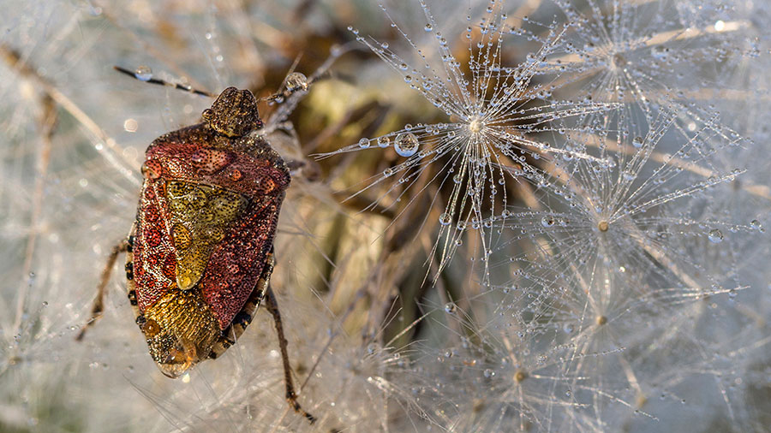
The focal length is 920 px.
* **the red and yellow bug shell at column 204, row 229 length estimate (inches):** 0.4
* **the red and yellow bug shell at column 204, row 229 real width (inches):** 0.2
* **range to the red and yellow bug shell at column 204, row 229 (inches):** 1.4
